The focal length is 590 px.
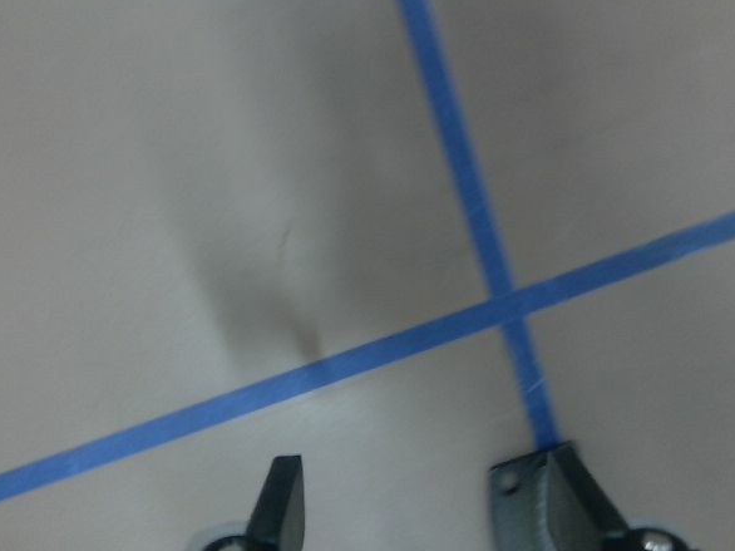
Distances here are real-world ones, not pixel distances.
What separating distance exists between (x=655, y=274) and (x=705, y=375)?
4.3cm

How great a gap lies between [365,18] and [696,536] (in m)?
0.231

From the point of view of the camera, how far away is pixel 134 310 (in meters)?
0.215

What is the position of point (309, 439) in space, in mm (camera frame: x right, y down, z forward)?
(-22, 61, 220)

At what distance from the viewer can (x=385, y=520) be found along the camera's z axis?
225 mm

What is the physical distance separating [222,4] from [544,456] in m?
0.196

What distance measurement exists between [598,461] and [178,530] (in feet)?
0.532

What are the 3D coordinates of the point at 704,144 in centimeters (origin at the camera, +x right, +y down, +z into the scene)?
(11.7, -4.6, 20.0)

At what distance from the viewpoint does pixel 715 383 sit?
21.4 cm

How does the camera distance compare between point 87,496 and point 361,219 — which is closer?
point 361,219

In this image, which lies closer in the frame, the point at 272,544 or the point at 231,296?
the point at 272,544

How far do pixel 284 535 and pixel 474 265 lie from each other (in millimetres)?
117

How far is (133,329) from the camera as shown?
0.216 metres

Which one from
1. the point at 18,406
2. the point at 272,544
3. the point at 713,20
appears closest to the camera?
the point at 272,544

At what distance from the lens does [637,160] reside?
0.201 meters

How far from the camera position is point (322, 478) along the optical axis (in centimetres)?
22.2

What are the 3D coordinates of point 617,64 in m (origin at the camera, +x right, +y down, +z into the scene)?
(0.085, -0.072, 0.196)

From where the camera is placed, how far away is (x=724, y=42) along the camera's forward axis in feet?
0.639

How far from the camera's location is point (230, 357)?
0.217 metres

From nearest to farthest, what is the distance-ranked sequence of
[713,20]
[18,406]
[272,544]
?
[272,544], [713,20], [18,406]

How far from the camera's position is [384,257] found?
0.209m

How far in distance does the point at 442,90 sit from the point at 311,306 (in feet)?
0.289

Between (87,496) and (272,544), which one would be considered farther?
(87,496)
